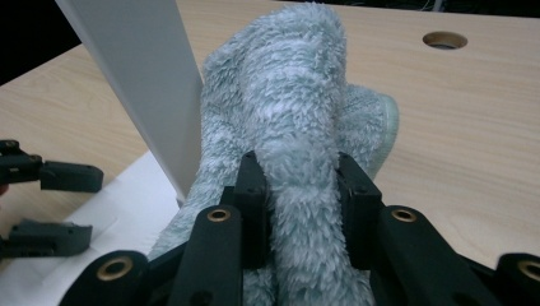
**Question:** What's the camera's distance to the spot at pixel <303, 212>? Report lengths in inches.
**Answer:** 2.9

**Question:** So how far away from us is the spot at pixel <316, 94> in this picture? Report lengths in inches.
**Answer:** 3.3

**Question:** Is the camera more than 7.9 inches away from the spot at pixel <245, 156>? Write 1 for yes and 0 for no.
**Answer:** 0

**Question:** Work out how far the spot at pixel <308, 242> is from the camera's viewpoint. Report lengths in inches.
**Answer:** 2.8

